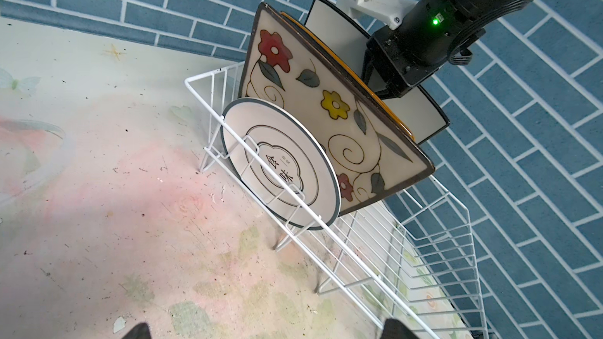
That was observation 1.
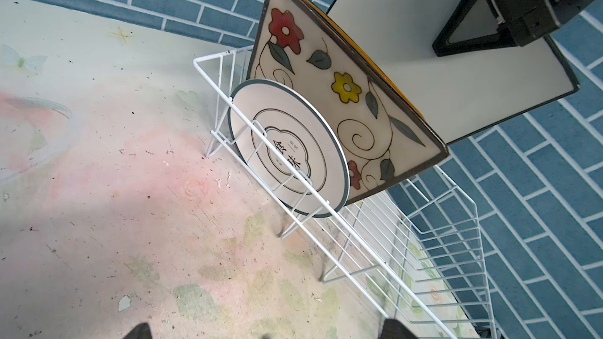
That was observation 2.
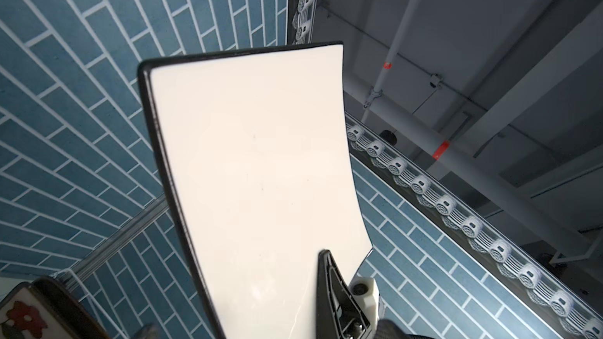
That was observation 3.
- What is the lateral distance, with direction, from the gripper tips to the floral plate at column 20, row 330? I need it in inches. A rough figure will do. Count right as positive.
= -10
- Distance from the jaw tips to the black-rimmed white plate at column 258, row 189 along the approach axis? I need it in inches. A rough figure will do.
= 3
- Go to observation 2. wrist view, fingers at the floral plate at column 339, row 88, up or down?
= up
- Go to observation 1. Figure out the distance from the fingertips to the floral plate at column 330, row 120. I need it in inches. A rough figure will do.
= 9
